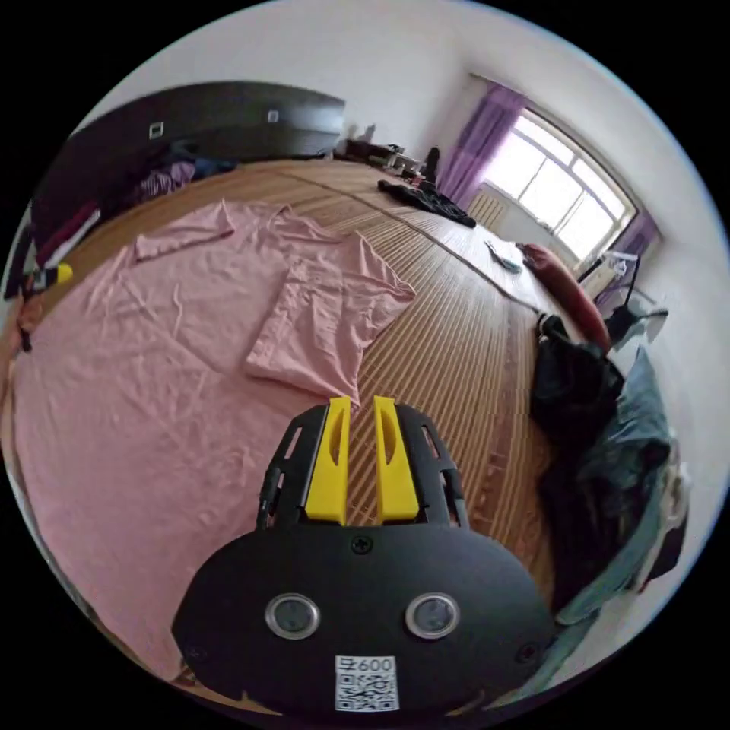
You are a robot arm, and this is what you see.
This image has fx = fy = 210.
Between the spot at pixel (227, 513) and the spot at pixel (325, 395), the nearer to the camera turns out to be the spot at pixel (227, 513).
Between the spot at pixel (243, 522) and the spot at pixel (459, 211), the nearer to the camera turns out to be the spot at pixel (243, 522).
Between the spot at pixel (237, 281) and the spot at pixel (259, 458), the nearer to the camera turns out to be the spot at pixel (259, 458).
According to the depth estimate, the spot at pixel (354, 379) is 0.448 m from the camera.
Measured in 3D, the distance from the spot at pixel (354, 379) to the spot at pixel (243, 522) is 0.341 m.
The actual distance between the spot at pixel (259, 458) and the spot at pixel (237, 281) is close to 0.450 m.
